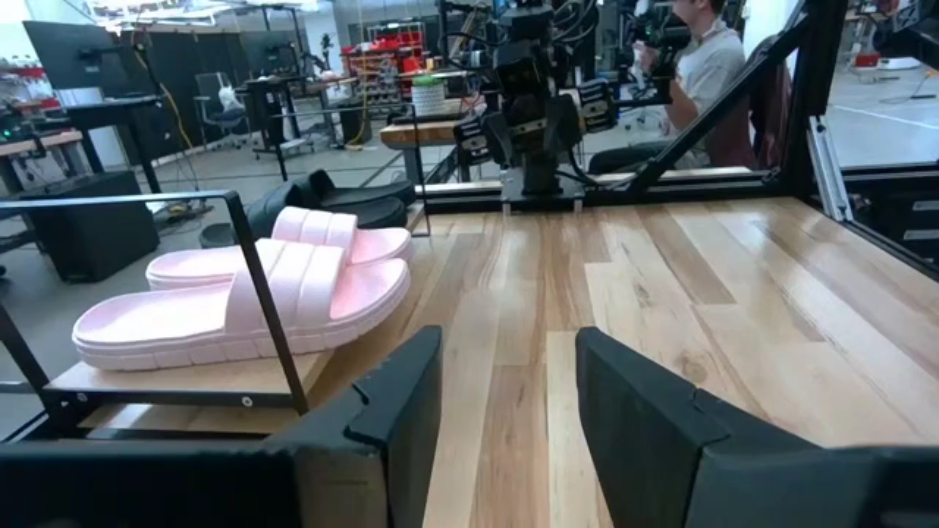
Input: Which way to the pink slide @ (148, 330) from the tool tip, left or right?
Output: left
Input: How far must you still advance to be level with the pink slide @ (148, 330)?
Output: 20.8 cm
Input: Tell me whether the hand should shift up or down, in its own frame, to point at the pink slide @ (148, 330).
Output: down
